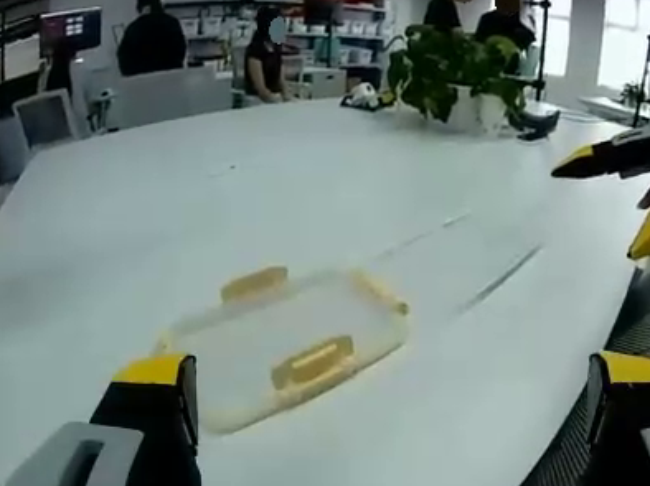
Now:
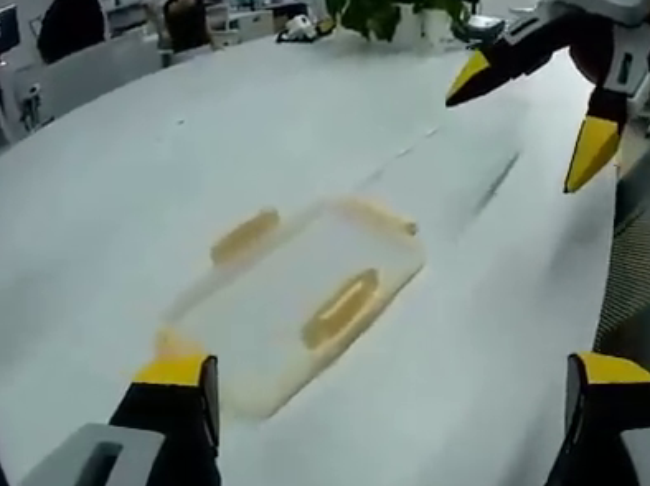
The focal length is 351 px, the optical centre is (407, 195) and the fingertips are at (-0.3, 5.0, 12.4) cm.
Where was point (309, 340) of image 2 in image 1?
[277, 381]
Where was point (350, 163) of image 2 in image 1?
[372, 236]
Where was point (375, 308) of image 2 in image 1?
[347, 371]
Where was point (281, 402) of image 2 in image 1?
[245, 424]
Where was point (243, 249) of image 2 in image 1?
[248, 295]
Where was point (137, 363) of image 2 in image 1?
[127, 358]
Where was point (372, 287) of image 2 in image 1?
[345, 352]
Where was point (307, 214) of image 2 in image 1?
[310, 280]
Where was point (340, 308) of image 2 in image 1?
[311, 362]
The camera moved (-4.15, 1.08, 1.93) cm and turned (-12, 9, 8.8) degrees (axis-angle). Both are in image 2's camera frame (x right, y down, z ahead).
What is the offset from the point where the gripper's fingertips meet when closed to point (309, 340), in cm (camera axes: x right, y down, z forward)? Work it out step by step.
Same point in image 1: (277, 381)
Lens distortion: too large to triangulate
Depth ~ 16.9 cm
Right of the camera ~ -5.2 cm
Down from the camera ~ 7.7 cm
Offset = (right, down, depth) - fingertips = (-5.2, 7.7, 16.9) - (-0.3, 5.0, 12.4) = (-4.9, 2.7, 4.5) cm
Between the fingers? no
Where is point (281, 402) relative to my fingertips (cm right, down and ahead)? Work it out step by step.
Same point in image 1: (245, 424)
Lens distortion: too large to triangulate
Depth ~ 15.6 cm
Right of the camera ~ -6.8 cm
Down from the camera ~ 11.2 cm
Offset = (right, down, depth) - fingertips = (-6.8, 11.2, 15.6) - (-0.3, 5.0, 12.4) = (-6.5, 6.2, 3.2) cm
Between the fingers? no
